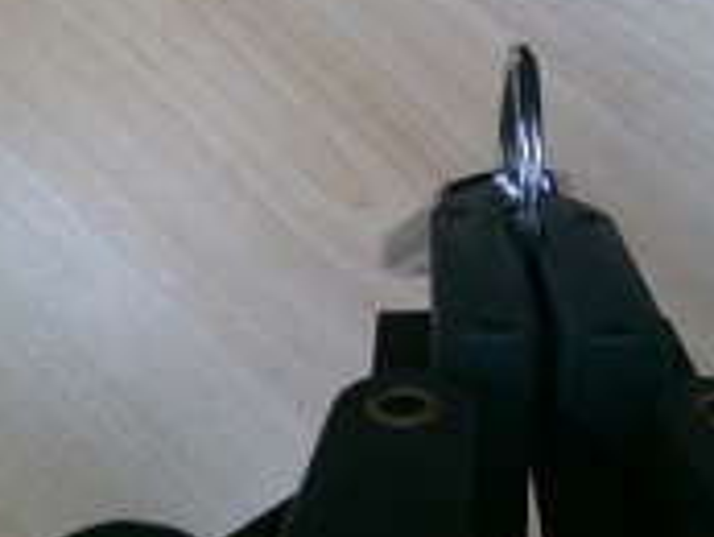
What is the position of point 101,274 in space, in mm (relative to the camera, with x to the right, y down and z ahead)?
(-56, 1, 203)

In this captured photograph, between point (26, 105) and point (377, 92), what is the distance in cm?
8.0

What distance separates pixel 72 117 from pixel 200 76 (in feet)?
0.101

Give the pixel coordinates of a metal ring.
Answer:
[517, 130]

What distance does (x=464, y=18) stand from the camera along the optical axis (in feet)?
0.625

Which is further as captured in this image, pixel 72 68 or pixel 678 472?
pixel 72 68

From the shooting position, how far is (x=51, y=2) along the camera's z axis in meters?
0.209

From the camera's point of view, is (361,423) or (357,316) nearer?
(361,423)

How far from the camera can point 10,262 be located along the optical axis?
8.18 inches

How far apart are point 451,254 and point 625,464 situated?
2.7 centimetres

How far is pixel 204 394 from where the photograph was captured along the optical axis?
19.8cm

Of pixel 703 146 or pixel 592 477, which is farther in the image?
pixel 703 146

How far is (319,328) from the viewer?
0.635 ft

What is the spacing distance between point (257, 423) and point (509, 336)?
125 millimetres

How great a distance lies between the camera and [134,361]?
20.1 cm

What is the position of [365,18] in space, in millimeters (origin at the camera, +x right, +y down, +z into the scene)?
(2, -55, 195)

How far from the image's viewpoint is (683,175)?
180 mm

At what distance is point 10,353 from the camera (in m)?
0.206
